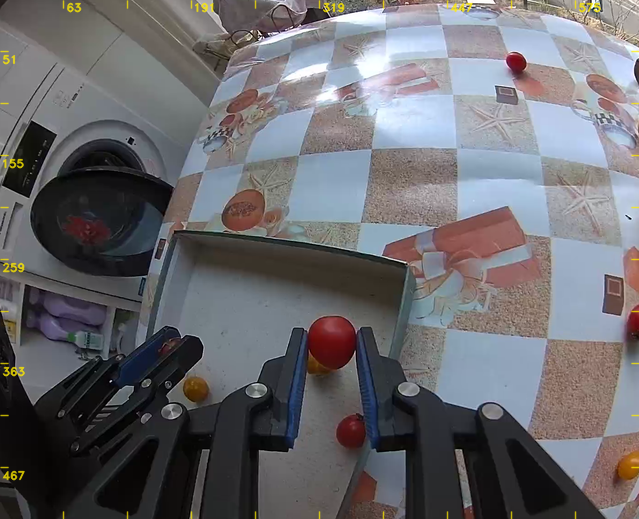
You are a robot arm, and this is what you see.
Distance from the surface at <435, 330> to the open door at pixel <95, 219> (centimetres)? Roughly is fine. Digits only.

68

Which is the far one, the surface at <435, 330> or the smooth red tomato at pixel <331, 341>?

surface at <435, 330>

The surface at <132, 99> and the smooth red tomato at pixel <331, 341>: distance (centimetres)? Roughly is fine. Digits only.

109

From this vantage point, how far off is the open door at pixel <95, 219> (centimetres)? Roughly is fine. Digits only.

48

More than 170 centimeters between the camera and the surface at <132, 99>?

nope

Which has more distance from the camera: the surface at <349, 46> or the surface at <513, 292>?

surface at <349, 46>

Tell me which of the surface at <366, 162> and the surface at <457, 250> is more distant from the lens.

surface at <366, 162>

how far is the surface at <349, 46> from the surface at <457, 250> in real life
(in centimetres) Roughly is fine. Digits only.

27

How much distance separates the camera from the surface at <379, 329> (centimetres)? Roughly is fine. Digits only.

17

